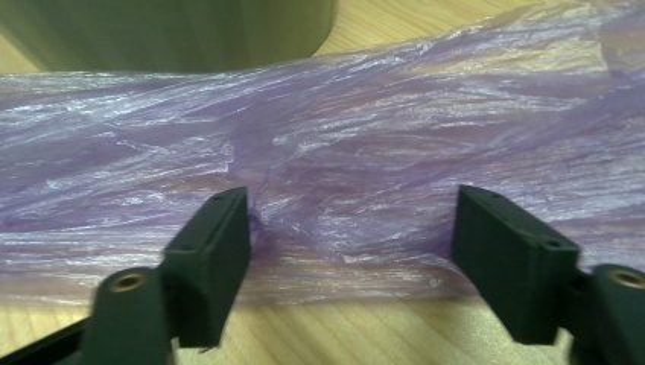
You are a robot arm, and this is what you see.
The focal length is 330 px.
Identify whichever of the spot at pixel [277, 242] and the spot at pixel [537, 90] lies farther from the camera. Looks like the spot at pixel [537, 90].
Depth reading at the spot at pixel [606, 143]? Estimated at 113 millimeters.
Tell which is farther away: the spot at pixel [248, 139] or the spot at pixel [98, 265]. The spot at pixel [248, 139] lies farther out.
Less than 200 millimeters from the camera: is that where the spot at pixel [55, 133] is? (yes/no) Yes.
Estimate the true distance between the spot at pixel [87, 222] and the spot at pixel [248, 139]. ~55 millimeters
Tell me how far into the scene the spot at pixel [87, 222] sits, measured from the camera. Depth: 99 millimeters.
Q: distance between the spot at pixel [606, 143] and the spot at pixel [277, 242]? Around 116 millimeters, point to point.
